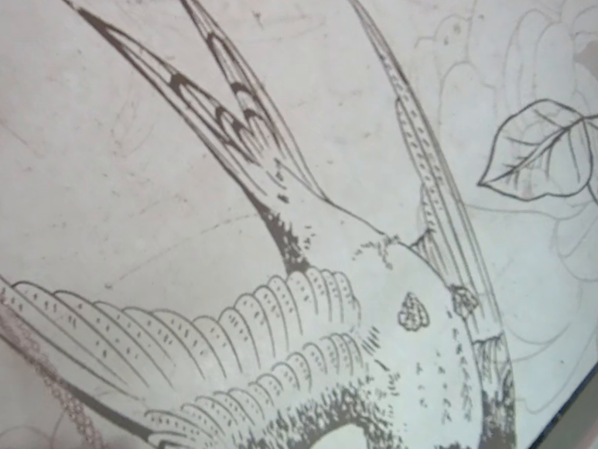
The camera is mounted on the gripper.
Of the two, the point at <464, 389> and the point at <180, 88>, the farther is the point at <464, 389>.
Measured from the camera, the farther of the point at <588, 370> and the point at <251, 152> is the point at <588, 370>.
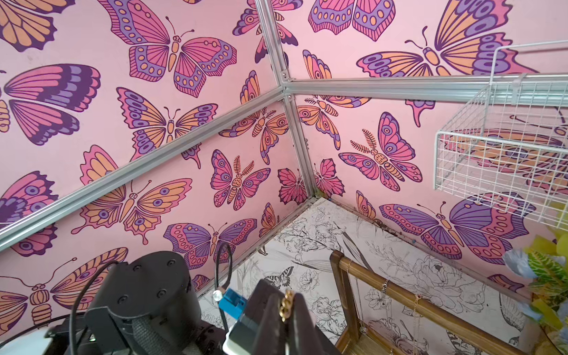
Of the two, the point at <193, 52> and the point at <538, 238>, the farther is the point at <193, 52>.
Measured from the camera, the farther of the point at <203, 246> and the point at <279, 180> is the point at <279, 180>.
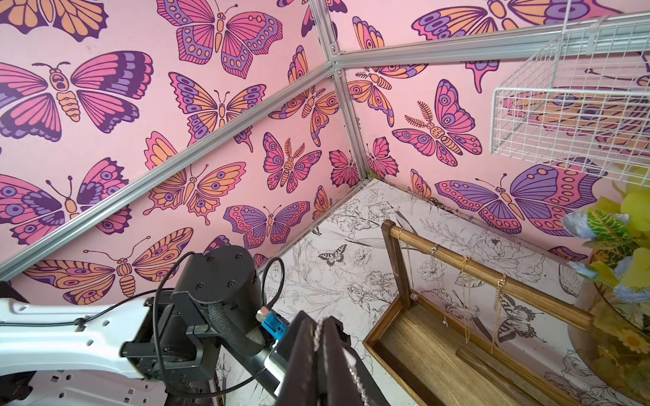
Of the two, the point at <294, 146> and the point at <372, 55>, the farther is the point at <294, 146>.
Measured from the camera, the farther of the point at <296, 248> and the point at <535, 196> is the point at <296, 248>.
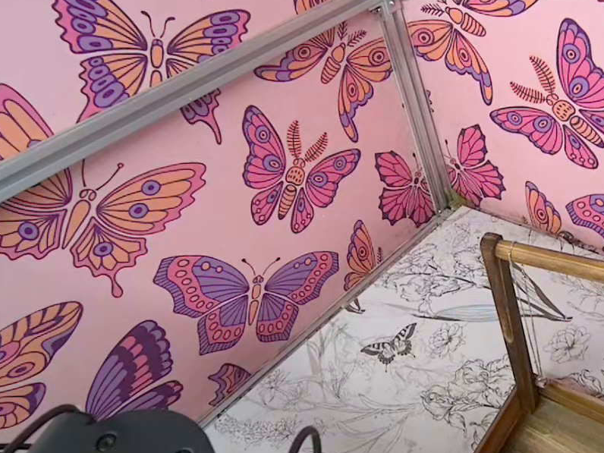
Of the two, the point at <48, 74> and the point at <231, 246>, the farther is the point at <231, 246>.
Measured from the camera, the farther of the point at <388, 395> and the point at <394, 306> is the point at <394, 306>.
